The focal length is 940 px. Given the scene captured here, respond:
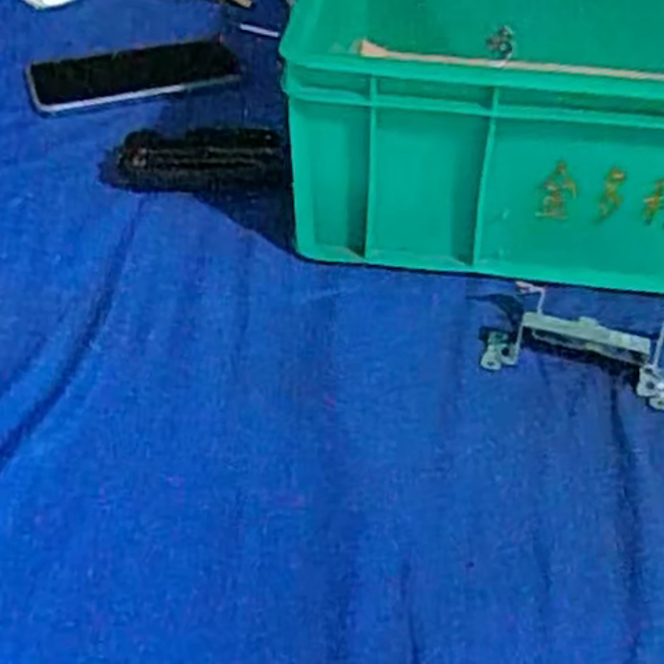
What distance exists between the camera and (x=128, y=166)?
2.169ft

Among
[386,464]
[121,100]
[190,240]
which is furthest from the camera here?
[121,100]

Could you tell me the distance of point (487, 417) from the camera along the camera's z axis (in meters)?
0.505

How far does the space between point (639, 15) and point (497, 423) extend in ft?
1.502

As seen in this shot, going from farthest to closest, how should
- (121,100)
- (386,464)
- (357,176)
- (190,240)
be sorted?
(121,100), (190,240), (357,176), (386,464)

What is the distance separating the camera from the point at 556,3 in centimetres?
77.9

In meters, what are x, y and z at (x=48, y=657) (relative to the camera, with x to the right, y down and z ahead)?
(-0.117, 0.134, 0.412)

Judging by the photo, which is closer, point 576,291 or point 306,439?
point 306,439

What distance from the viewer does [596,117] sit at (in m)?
0.499

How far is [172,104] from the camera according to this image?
2.363 ft

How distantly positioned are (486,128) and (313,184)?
0.112 m

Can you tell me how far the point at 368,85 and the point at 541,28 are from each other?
0.379 meters

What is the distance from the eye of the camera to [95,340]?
53.7 cm

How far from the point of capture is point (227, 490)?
1.559 ft

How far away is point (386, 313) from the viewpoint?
21.96 inches

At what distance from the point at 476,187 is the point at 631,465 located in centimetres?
18.0

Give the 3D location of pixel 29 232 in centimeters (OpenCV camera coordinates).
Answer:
(-19.3, -6.6, 61.1)

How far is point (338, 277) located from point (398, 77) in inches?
5.45

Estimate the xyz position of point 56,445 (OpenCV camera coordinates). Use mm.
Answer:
(-136, 55, 485)

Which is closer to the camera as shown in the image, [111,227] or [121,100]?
[111,227]

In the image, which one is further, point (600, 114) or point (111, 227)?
point (111, 227)

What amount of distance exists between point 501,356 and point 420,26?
397 mm

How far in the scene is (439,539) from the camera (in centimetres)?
45.2
